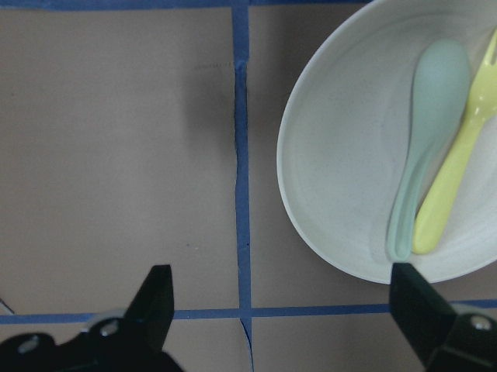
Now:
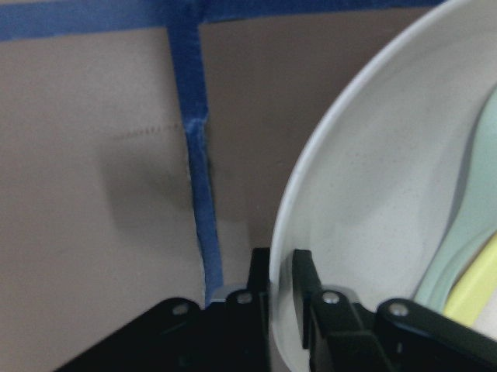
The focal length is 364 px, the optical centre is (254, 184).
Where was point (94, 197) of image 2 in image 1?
[178, 104]
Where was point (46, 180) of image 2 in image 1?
[154, 91]
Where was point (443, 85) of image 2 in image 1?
[393, 51]
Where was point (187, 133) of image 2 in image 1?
[235, 69]
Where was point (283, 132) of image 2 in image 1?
[292, 74]
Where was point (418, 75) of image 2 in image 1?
[376, 43]
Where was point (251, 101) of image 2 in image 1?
[274, 52]
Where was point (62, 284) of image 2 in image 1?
[151, 161]
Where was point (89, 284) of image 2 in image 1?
[166, 164]
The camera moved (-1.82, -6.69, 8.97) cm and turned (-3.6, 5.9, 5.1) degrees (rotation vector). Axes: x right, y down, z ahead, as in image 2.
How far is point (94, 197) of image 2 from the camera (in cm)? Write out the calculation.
In image 1: (178, 104)
Lens distortion: small
With the camera's turn undone = (178, 104) rotated by (3.6, -5.9, -5.1) degrees = (128, 86)
Shift in y = 86 - 197 = -111 px
Pixels from centre = 86 - 184 = -98 px
Depth = (focal length * move down - pixels from centre * move ahead) / shift = (364 * (-6.69) - (-98) * 8.97) / (-111) = (-2435.16 - (-879.06)) / (-111) = -1556.1 / (-111) = 14.0 cm
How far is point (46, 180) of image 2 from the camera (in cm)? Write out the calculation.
In image 1: (154, 91)
Lens distortion: small
With the camera's turn undone = (154, 91) rotated by (3.6, -5.9, -5.1) degrees = (101, 74)
Shift in y = 74 - 180 = -106 px
Pixels from centre = 74 - 184 = -110 px
Depth = (focal length * move down - pixels from centre * move ahead) / shift = (364 * (-6.69) - (-110) * 8.97) / (-106) = (-2435.16 - (-986.7)) / (-106) = -1448.46 / (-106) = 13.7 cm
